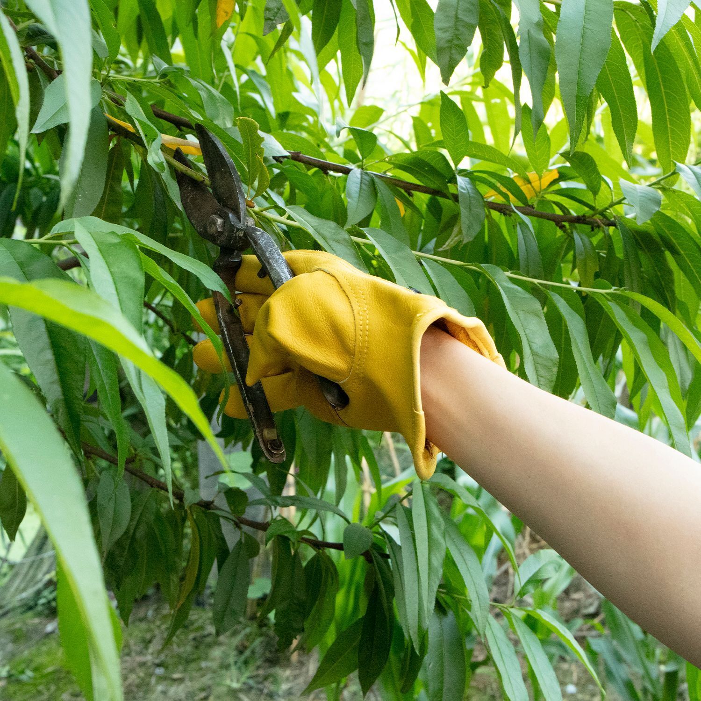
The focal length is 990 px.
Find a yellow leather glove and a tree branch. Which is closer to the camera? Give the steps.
Yellow leather glove: pixel (340, 345), depth ≈ 57.8 cm
Tree branch: pixel (338, 167), depth ≈ 70.9 cm
Depths: 57.8 < 70.9
Closer: yellow leather glove
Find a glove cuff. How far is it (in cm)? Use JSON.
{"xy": [465, 336], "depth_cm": 58.6}
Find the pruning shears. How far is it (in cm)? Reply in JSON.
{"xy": [233, 242], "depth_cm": 59.9}
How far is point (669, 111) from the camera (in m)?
0.662
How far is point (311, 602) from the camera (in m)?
0.791
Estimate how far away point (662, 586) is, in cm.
50.2
